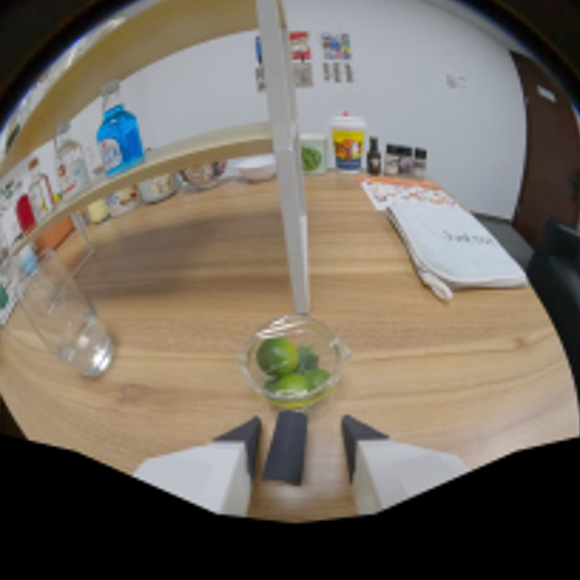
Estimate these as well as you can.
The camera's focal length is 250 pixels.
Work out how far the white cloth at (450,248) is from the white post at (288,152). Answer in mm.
243 mm.
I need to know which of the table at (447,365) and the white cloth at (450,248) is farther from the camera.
The white cloth.
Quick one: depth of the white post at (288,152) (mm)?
131 mm.
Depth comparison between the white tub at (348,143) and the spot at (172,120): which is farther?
The spot at (172,120).
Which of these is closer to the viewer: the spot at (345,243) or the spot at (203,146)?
The spot at (203,146).
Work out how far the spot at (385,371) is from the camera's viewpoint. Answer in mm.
182 mm.
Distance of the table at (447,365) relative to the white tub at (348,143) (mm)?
503 mm.
